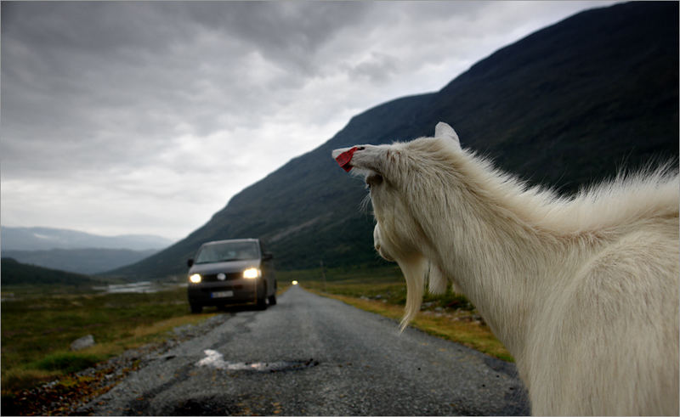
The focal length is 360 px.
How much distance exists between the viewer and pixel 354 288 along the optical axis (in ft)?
176

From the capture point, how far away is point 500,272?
188 cm

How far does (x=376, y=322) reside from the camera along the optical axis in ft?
36.8

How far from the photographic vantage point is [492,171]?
221 cm

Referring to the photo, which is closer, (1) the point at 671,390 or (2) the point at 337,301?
(1) the point at 671,390

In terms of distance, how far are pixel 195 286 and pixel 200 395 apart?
10287 mm

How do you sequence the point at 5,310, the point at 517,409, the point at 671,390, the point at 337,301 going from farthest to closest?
the point at 5,310, the point at 337,301, the point at 517,409, the point at 671,390

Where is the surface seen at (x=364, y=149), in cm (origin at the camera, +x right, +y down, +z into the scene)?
(15, -35, 220)

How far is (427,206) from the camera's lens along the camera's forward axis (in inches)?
81.7

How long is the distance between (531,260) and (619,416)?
0.76 meters

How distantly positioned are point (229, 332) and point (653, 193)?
950 cm

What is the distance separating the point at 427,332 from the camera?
29.1 feet

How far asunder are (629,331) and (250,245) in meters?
15.4

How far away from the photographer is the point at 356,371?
17.4 feet

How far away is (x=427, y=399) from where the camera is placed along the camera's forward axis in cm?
402

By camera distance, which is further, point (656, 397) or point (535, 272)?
point (535, 272)

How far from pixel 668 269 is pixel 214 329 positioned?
34.6 feet

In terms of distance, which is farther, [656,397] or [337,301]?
[337,301]

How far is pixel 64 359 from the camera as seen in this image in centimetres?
680

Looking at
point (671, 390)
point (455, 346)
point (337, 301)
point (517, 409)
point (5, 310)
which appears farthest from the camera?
point (5, 310)

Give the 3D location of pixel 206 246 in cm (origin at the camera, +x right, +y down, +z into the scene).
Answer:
(-563, 162, 1546)

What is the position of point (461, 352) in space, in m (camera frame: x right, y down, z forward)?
(2.19, 2.57, 6.54)

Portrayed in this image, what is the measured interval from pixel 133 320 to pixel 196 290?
7.97 meters
